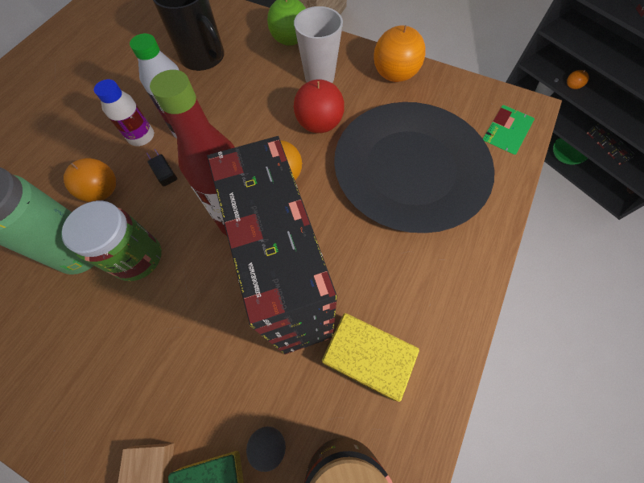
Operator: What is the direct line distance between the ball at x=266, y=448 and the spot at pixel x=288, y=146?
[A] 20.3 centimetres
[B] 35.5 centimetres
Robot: B
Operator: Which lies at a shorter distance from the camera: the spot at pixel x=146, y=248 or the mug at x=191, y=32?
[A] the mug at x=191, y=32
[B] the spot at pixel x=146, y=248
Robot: B
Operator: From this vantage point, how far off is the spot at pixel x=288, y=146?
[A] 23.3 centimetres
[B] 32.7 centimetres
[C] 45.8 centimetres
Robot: C
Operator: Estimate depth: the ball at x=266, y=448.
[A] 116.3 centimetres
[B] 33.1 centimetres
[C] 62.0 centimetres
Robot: B
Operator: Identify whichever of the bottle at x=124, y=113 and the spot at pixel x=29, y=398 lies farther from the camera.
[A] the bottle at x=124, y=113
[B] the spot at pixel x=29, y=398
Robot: A
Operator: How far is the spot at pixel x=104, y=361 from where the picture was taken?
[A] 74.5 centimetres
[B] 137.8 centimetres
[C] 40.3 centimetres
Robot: C
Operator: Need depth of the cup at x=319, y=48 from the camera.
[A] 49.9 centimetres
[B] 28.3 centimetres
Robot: A
